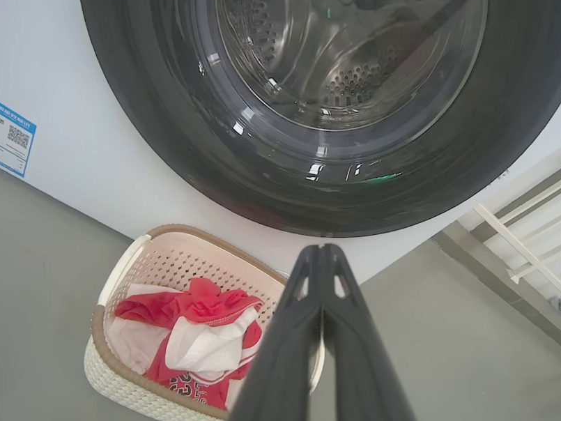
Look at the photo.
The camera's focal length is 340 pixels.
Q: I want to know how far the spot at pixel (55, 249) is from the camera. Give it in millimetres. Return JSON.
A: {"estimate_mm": 531}
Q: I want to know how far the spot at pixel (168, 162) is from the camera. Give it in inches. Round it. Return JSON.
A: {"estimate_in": 18}
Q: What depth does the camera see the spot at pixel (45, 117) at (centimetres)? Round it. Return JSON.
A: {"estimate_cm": 47}
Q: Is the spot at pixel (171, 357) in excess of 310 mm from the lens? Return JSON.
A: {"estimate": true}
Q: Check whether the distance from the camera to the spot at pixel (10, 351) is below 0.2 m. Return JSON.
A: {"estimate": false}
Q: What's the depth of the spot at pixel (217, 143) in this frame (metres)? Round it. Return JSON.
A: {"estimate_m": 0.43}
